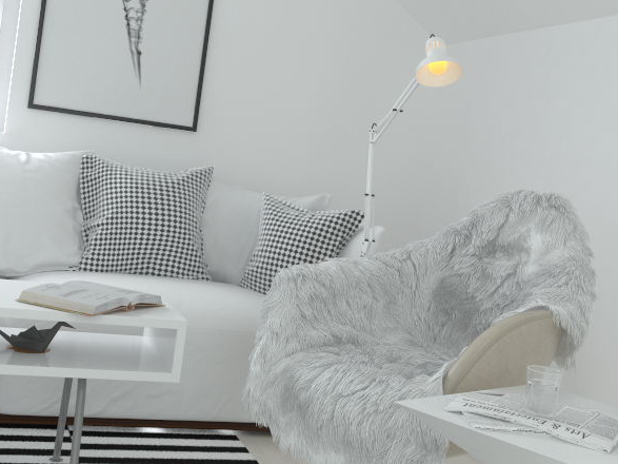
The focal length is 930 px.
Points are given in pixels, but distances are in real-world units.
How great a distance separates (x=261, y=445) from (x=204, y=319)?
0.46m

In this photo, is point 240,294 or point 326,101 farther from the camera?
point 326,101

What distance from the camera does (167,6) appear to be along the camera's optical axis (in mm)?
4044

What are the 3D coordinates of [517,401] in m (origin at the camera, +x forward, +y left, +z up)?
(1.87, -0.41, -0.34)

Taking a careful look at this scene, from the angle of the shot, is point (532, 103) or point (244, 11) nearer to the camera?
point (532, 103)

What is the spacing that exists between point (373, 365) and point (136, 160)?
2104 mm

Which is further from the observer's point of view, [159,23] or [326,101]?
[326,101]

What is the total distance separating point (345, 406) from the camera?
2.19m

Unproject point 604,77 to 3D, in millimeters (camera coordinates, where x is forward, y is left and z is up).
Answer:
(3276, -1051, 548)

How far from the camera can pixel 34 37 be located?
389 cm

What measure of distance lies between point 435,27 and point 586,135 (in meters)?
1.26

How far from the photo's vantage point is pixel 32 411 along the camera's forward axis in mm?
2991

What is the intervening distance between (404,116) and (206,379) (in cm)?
186

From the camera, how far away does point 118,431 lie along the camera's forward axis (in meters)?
3.11

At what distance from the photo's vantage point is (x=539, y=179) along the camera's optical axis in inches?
142

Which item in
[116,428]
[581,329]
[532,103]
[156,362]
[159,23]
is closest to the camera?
[581,329]

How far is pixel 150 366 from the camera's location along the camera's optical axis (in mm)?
2455

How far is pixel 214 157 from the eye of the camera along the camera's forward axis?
165 inches

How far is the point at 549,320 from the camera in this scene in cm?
222

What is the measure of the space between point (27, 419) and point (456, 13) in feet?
8.00

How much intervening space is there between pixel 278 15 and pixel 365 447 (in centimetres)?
255

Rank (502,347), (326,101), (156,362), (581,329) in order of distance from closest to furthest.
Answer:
(502,347) < (581,329) < (156,362) < (326,101)

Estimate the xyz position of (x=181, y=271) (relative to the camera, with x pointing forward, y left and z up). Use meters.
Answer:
(3.57, 0.48, -0.15)
